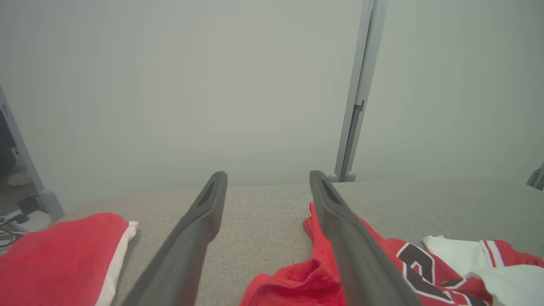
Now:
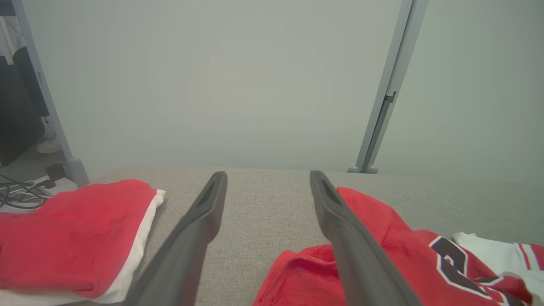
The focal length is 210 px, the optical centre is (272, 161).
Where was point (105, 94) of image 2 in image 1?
[75, 123]
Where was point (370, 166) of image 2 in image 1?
[348, 173]
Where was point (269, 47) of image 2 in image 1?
[239, 67]
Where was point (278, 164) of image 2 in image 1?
[259, 178]
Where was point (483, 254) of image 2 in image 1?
[450, 256]
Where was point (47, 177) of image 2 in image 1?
[19, 212]
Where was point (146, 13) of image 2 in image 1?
[113, 40]
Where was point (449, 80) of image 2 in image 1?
[412, 86]
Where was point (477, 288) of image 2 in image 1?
[441, 293]
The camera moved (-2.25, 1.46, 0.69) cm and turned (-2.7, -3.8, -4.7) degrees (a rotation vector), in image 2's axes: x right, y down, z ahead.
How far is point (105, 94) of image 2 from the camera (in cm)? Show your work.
Match in image 1: (75, 123)
Lens distortion: too large to triangulate
Estimated depth: about 58.3 cm
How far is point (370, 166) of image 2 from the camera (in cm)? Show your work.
Match in image 1: (348, 173)
Lens distortion: small
With the camera's turn undone = (348, 173) rotated by (2.7, 3.8, 4.7) degrees = (363, 170)
Parallax in x = 363 - 370 = -7 px, too small to triangulate
Estimated depth: about 76.4 cm
